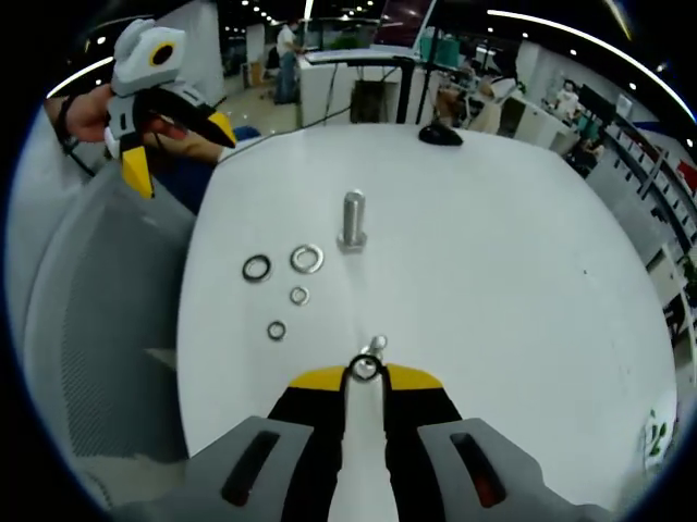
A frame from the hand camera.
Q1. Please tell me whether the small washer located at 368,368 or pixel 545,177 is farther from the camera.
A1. pixel 545,177

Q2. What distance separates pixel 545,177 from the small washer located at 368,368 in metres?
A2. 0.642

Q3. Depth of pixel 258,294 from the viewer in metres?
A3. 0.216

